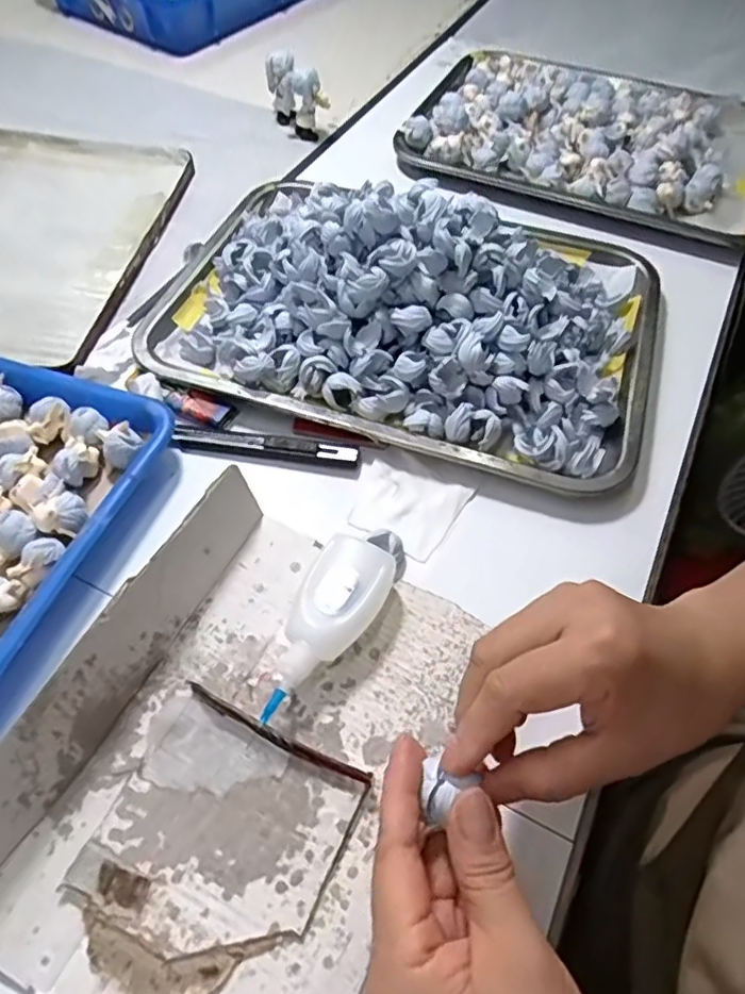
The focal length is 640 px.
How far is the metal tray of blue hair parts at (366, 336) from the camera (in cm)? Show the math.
Edge pixels: (153, 309), (640, 451)
Real size ≈ 36.1 cm
Apparent size = √((640 - 153)² + (451 - 309)²) = 507 px
Distance = focal length · real size / apparent size = 640 · 36.1 / 507 = 45.6 cm
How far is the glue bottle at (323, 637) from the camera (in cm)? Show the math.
Edge pixels: (388, 533), (261, 724)
Real size ≈ 11.9 cm
Apparent size = √((388 - 261)² + (724 - 533)²) = 229 px
Distance = focal length · real size / apparent size = 640 · 11.9 / 229 = 33.3 cm
